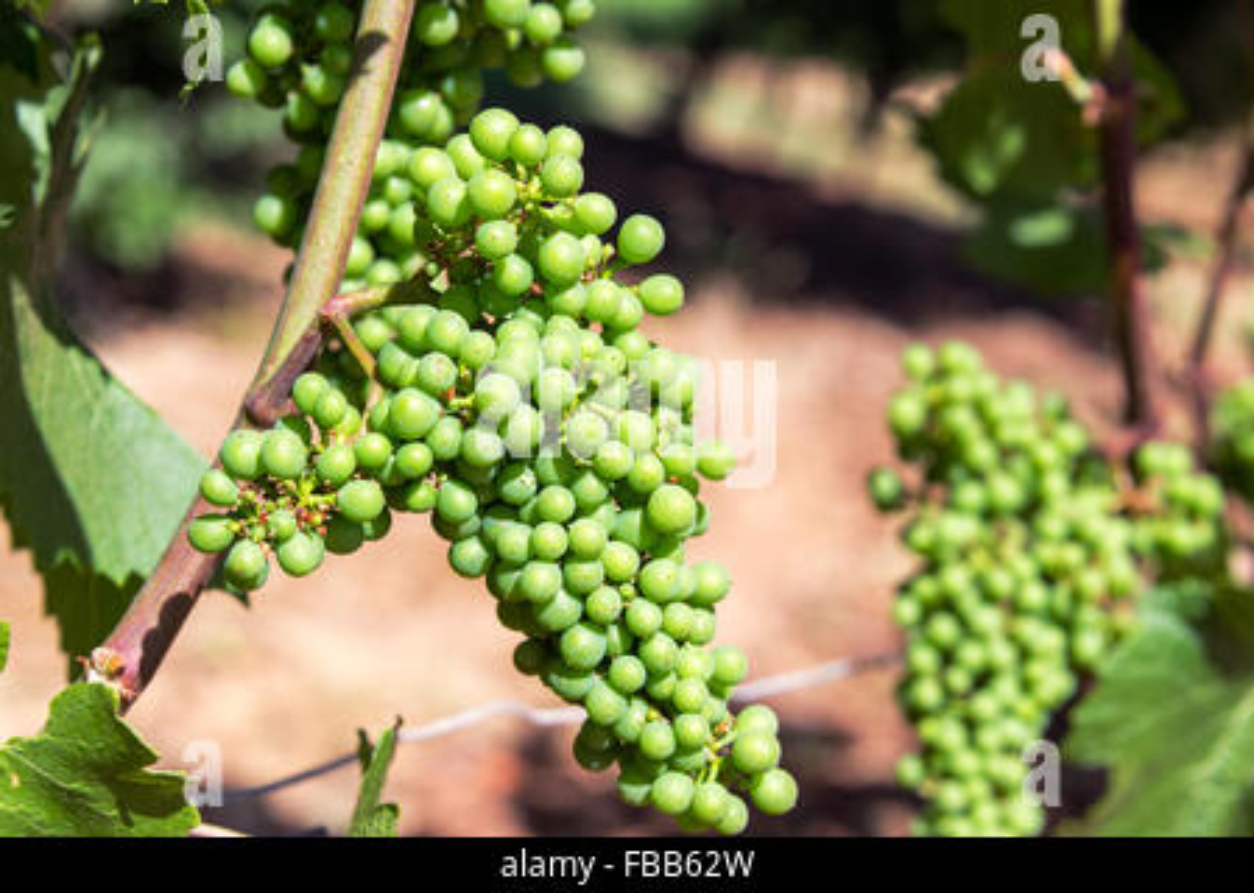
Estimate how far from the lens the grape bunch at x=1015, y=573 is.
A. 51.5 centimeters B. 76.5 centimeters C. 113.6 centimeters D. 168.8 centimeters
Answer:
A.
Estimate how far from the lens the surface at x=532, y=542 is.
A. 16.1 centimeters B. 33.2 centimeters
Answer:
B.
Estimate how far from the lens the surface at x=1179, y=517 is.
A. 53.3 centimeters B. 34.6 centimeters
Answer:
A.
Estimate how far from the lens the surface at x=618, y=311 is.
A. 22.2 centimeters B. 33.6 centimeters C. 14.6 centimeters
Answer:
B.
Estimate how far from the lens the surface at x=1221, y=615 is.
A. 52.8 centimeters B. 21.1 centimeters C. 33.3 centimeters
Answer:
A.
